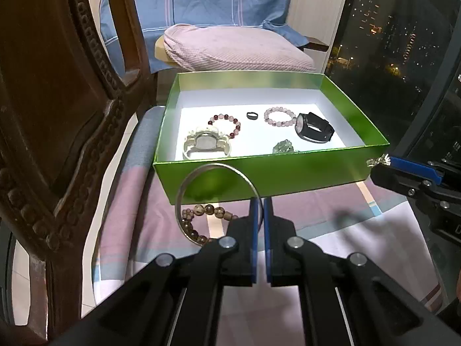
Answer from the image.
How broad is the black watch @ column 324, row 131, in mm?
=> My estimate is 64 mm.
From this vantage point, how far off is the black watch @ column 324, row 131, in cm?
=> Its depth is about 33.7 cm.
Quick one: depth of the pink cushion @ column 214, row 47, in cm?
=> 38.9 cm from the camera.
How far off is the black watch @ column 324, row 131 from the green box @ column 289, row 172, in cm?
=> Straight line: 15.9 cm.
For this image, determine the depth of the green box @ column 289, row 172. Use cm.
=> Its depth is about 21.2 cm.
